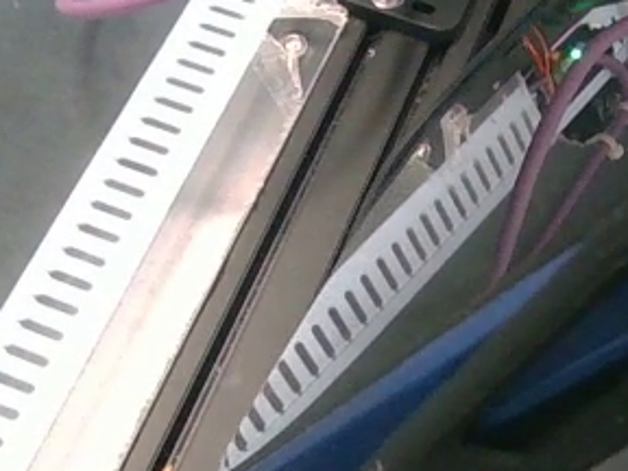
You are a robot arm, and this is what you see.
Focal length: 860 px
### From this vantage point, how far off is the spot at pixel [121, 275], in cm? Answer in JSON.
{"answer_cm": 34.2}

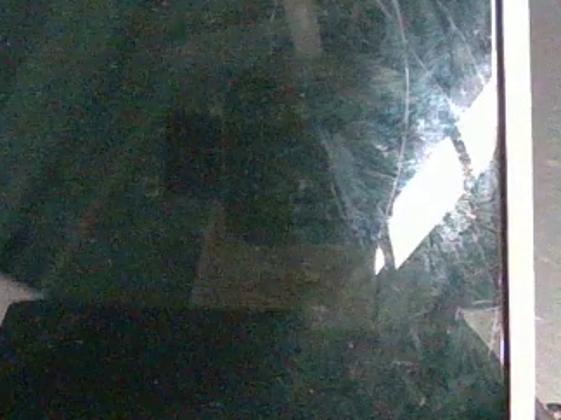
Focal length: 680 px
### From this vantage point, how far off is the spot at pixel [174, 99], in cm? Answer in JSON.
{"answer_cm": 8.5}

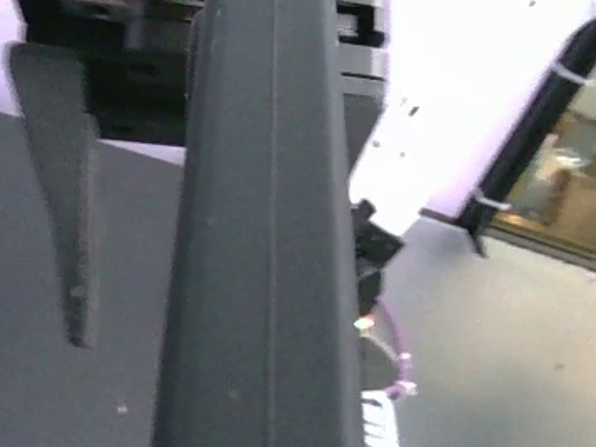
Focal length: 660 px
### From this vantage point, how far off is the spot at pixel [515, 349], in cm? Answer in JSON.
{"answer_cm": 65.3}

